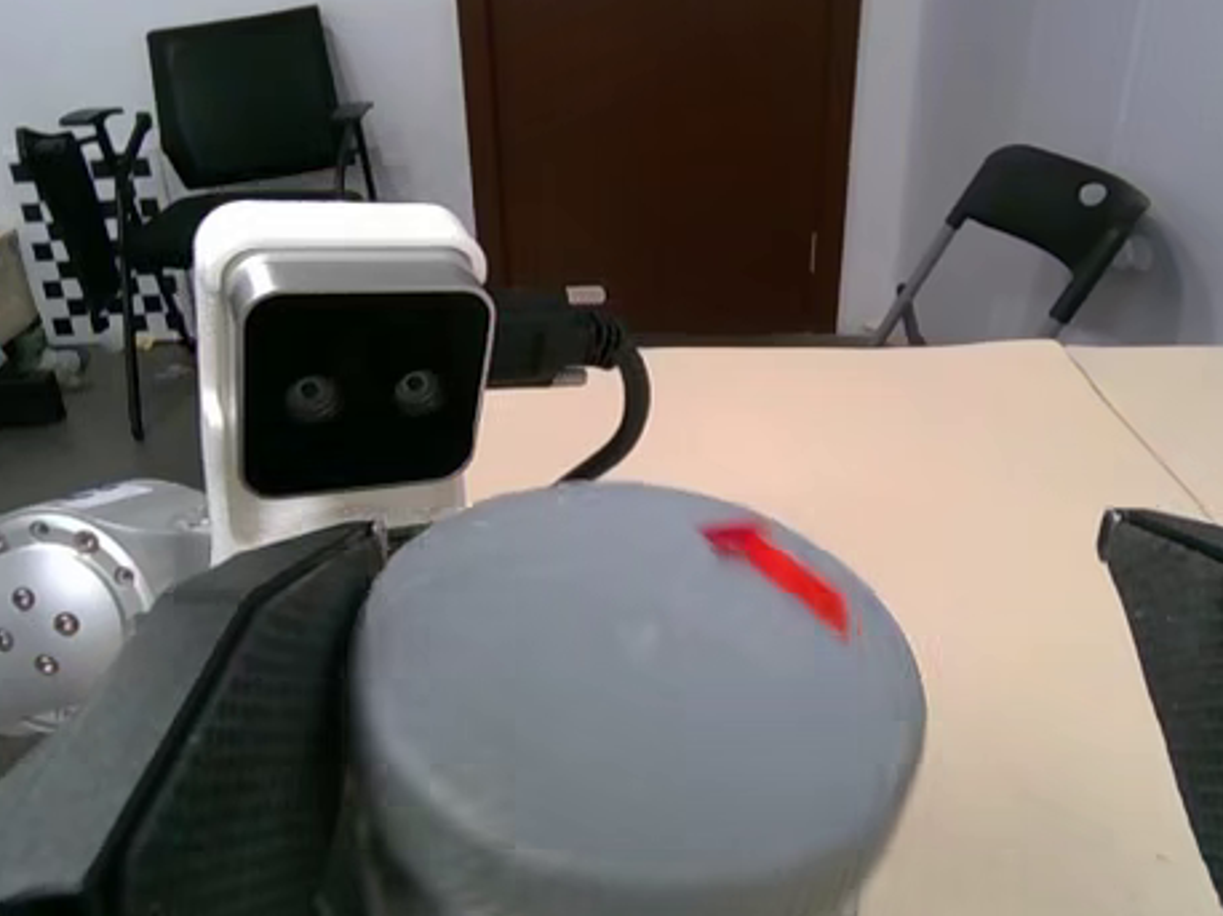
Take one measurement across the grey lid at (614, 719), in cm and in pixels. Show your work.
True size ≈ 4.6 cm
Edge pixels: (356, 719), (922, 719)
Size in pixels = 922 - 356 = 566 px
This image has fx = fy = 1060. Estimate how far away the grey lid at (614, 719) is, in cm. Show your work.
Depth = focal length × true size / size in pixels = 1060 × 4.6 / 566 = 8.6 cm
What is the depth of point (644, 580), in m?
0.093
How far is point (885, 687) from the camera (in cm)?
8.8
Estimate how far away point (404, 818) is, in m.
0.078
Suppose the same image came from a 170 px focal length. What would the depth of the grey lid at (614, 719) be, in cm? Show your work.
Depth = focal length × true size / size in pixels = 170 × 4.6 / 566 = 1.4 cm
